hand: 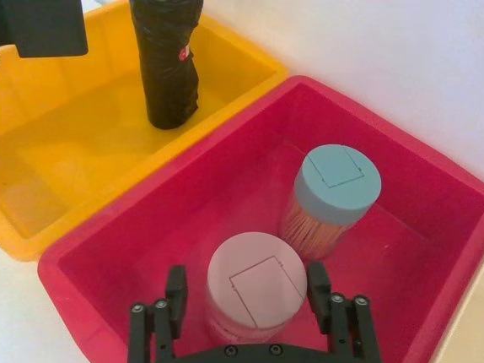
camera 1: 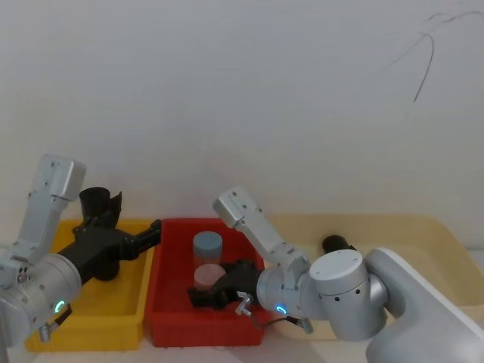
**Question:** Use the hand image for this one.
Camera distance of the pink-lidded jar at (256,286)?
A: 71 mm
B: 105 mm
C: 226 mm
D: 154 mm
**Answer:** D

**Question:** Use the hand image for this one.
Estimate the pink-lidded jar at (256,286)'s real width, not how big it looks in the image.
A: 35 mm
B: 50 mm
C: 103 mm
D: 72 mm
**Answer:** B

